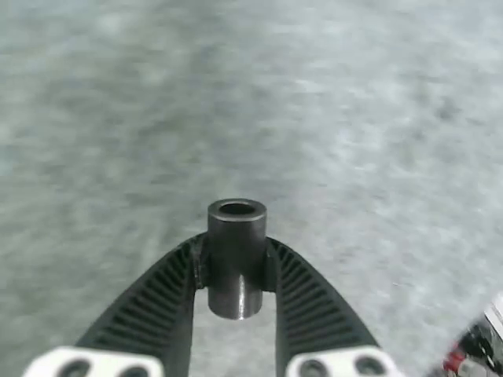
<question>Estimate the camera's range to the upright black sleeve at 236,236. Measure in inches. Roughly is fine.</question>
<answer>It's roughly 4 in from the lens.</answer>
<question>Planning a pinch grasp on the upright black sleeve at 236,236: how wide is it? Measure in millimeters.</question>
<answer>Around 21 mm, I'd say.</answer>
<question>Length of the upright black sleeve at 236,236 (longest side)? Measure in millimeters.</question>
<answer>About 41 mm.</answer>
